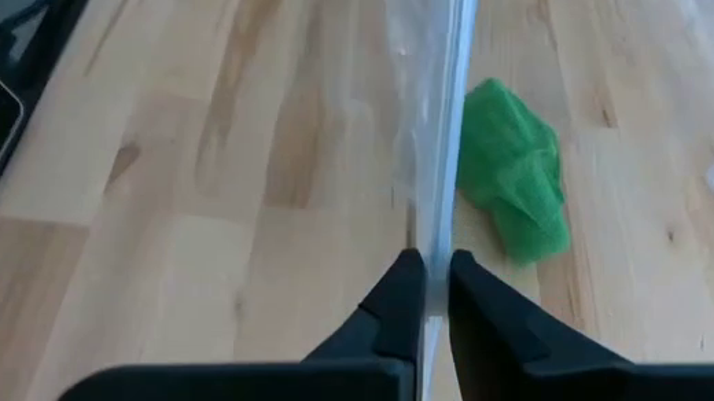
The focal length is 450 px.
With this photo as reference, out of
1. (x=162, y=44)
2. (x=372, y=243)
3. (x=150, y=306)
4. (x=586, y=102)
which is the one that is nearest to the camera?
(x=150, y=306)

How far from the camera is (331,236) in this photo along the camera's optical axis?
269 mm

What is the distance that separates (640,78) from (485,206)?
219 mm

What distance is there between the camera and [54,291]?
23.6 centimetres

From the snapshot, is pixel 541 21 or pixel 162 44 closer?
pixel 162 44

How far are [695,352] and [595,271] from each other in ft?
0.260

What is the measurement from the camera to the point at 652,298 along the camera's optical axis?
27.8 centimetres

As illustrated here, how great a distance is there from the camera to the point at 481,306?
0.074m

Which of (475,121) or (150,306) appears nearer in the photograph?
(150,306)

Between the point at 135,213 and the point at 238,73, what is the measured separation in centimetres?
11.5

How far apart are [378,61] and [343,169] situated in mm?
98

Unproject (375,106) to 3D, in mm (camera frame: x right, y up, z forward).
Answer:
(14, 67, 315)

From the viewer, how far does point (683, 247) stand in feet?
0.979

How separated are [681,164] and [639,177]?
0.155ft

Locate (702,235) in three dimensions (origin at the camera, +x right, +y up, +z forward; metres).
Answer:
(0.254, -0.026, 0.305)

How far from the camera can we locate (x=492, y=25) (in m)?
0.368

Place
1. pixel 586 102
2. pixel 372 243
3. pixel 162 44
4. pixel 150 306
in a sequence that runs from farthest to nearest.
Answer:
pixel 586 102 → pixel 162 44 → pixel 372 243 → pixel 150 306

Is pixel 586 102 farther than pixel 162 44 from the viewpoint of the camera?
Yes

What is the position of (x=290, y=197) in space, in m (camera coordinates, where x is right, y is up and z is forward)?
(-0.040, 0.002, 0.276)

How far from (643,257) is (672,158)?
10.0 centimetres

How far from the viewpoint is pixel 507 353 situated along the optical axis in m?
0.061

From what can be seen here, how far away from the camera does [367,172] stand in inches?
11.44

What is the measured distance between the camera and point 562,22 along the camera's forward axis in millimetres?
383
